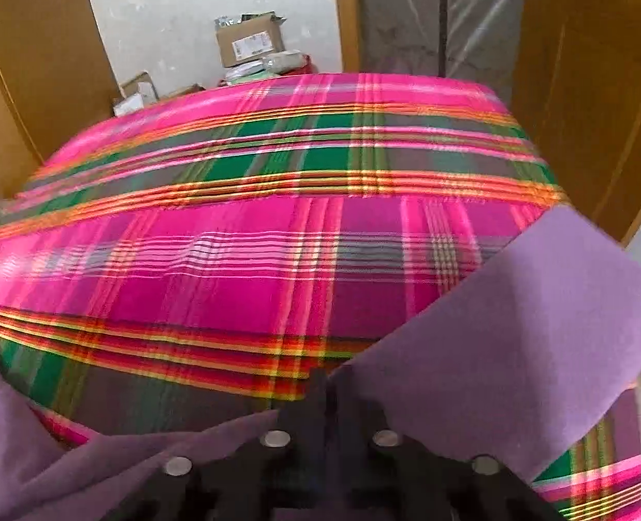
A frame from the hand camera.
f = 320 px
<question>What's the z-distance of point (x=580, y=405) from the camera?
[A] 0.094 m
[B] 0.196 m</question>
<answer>[A]</answer>
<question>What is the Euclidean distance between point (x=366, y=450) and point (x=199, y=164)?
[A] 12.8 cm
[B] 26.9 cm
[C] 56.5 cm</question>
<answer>[B]</answer>
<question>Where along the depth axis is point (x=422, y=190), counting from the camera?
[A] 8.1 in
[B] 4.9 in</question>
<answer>[A]</answer>
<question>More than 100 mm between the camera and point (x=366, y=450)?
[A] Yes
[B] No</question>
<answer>[B]</answer>
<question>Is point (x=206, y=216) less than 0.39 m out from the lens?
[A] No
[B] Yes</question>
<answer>[B]</answer>
